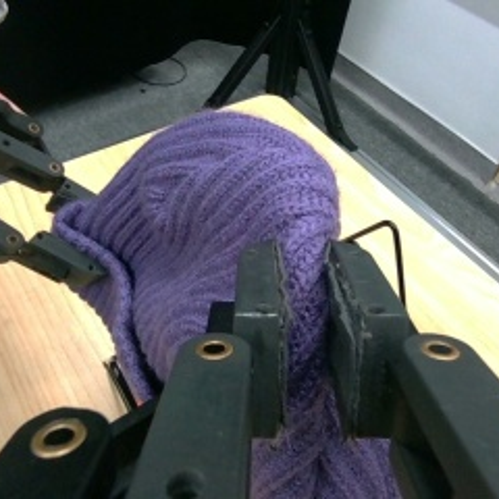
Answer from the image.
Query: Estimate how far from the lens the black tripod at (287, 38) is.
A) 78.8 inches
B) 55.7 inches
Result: B
